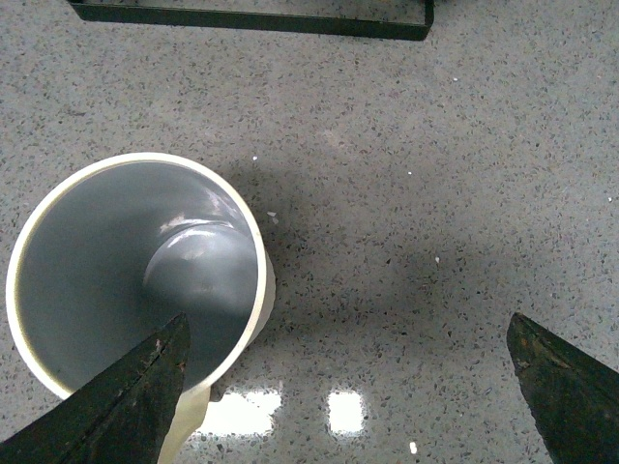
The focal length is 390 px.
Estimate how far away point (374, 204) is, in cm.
22.7
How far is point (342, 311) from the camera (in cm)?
21.4
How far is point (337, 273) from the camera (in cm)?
21.8
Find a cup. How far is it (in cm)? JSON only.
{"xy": [134, 281], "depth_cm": 20.1}
